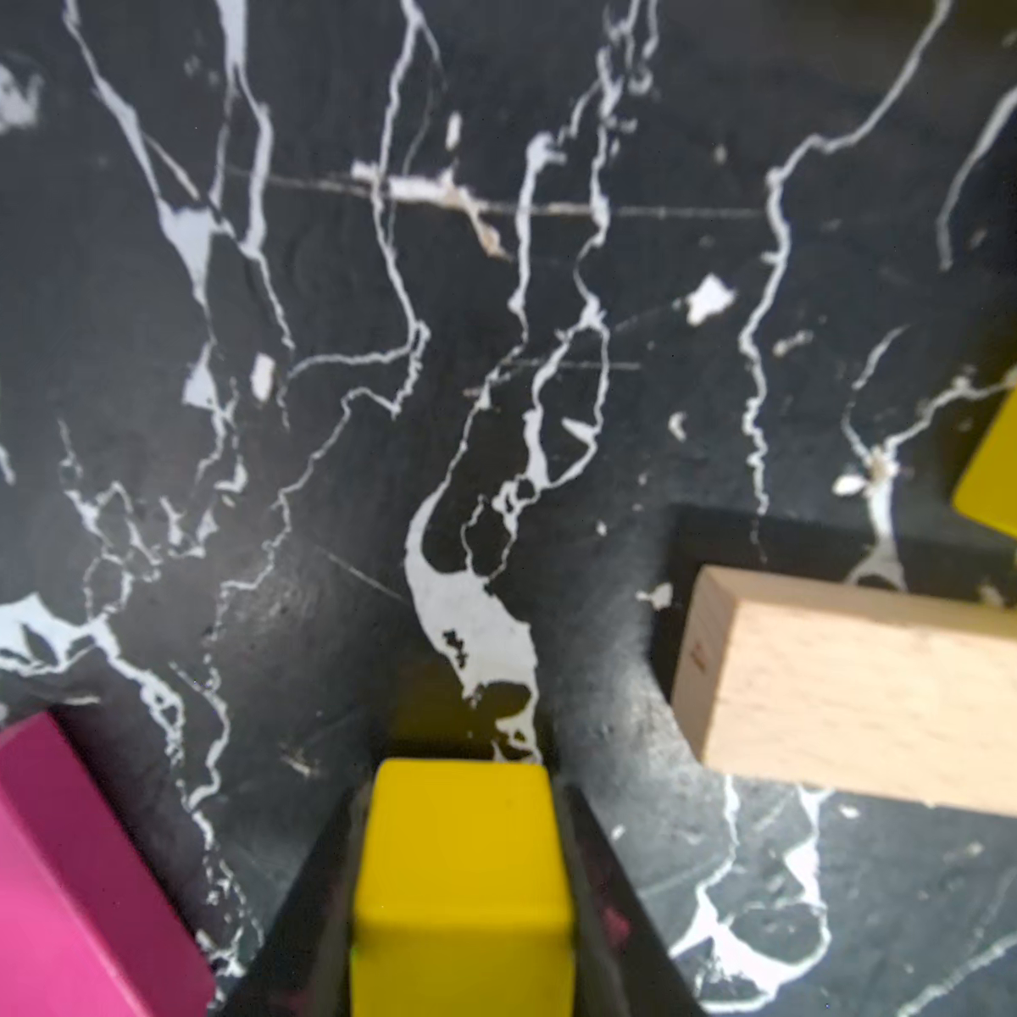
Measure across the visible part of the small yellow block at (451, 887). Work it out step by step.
Actual size: about 2.7 cm
Edges: (358, 887), (568, 887)
Size in pixels = 568 - 358 = 210 px
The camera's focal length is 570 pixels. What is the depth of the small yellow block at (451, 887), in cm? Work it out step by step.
Distance from the camera = focal length * actual size / size in pixels = 570 * 2.7 / 210 = 7.3 cm
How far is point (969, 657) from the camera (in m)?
0.08
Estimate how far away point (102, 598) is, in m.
0.10
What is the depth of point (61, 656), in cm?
9.7
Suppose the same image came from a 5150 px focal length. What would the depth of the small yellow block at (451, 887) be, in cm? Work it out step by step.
Distance from the camera = focal length * actual size / size in pixels = 5150 * 2.7 / 210 = 66.2 cm
